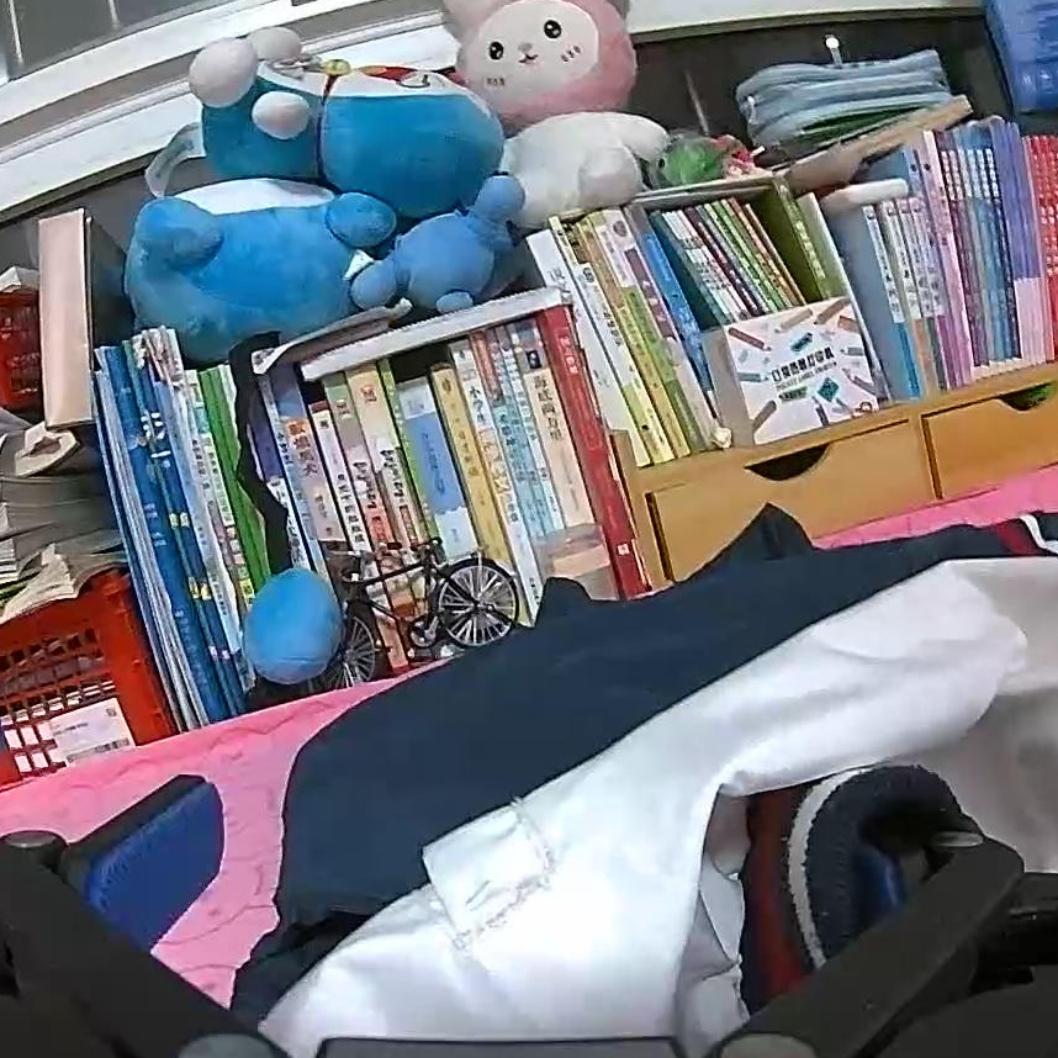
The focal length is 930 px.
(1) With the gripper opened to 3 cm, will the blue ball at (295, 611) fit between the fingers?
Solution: no
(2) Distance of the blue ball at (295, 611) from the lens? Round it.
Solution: 60 cm
